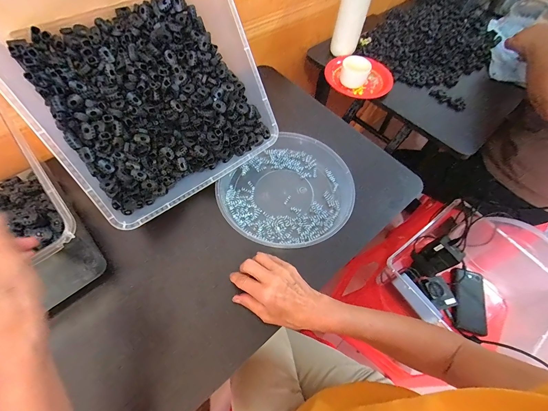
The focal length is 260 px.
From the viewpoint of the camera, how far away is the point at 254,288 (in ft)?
1.131

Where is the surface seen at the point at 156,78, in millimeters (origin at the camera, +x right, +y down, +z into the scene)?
(-183, -198, 403)

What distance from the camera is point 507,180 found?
717 mm

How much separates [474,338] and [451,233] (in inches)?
10.07

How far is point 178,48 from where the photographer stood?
0.413 m

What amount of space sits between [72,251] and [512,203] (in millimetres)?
1023

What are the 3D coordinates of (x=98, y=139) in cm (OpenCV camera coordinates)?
(-24.7, -9.3, 36.4)

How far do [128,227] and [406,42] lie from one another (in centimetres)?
82.6

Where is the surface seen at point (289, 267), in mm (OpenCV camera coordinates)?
(22, 87, 364)

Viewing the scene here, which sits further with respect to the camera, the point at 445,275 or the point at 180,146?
the point at 445,275

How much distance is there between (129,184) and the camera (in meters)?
0.384

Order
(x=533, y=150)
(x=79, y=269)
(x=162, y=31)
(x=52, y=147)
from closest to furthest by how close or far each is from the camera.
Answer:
(x=52, y=147) < (x=79, y=269) < (x=162, y=31) < (x=533, y=150)

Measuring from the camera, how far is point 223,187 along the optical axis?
18.70 inches

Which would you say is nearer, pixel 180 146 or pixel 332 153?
pixel 180 146

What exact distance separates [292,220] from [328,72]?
0.431 metres

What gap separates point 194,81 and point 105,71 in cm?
12.9

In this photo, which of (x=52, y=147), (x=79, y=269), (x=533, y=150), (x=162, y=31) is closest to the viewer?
(x=52, y=147)

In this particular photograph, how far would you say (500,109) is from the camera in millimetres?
642

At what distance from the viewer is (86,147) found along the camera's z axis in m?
0.359

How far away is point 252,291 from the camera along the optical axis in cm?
34.6

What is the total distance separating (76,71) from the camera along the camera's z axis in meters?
0.375

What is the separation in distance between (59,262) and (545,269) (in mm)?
952

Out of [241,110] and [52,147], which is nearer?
[52,147]
